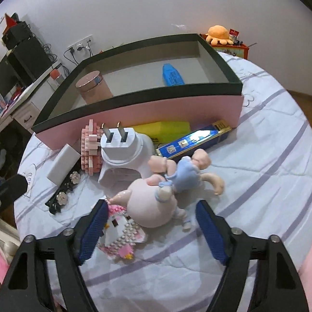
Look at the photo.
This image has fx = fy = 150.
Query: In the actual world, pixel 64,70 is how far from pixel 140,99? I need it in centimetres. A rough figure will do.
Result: 137 centimetres.
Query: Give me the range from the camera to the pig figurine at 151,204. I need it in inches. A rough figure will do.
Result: 4 inches.
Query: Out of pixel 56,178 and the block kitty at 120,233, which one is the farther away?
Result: Pixel 56,178.
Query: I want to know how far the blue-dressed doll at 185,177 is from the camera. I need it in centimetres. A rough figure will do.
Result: 11 centimetres.
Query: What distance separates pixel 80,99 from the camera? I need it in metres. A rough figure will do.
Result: 0.27 metres.
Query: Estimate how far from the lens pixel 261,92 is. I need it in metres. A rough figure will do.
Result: 0.18 metres.
